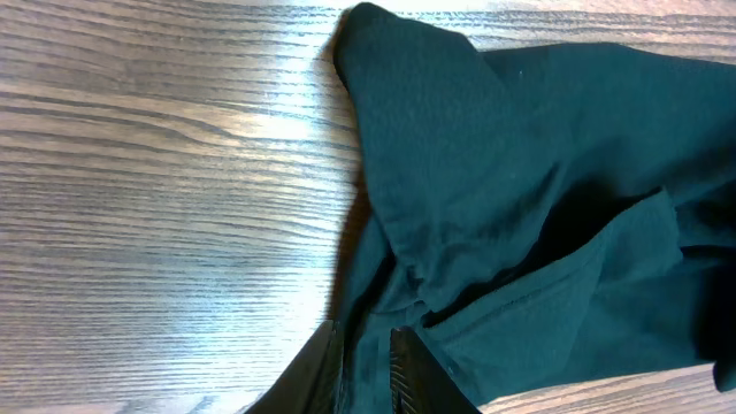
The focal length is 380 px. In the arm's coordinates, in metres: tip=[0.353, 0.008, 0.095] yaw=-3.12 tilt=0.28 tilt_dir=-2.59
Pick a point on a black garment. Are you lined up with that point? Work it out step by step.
Black garment: at (545, 254)
Going straight down, the gripper lands at: (318, 211)
Offset right in the image ≈ 0.129 m
Offset up in the image ≈ -0.030 m
Image right, in the arm's axes = (cos(yaw), sin(yaw)) = (cos(-3.12), sin(-3.12)) = (-1.000, -0.022)
Image up, in the arm's axes = (-sin(yaw), cos(yaw)) = (0.022, -1.000)
Move = offset right × image right + offset up × image up = 0.129 × (-1.000, -0.022) + (-0.030) × (0.022, -1.000) = (-0.130, 0.027) m
New position = tip + move = (0.353, 0.008) + (-0.130, 0.027) = (0.223, 0.035) m
Length of the move = √((-0.130)² + 0.027²) = 0.133 m
Lined up (within 0.02 m)? 0.133 ≥ 0.02, so no
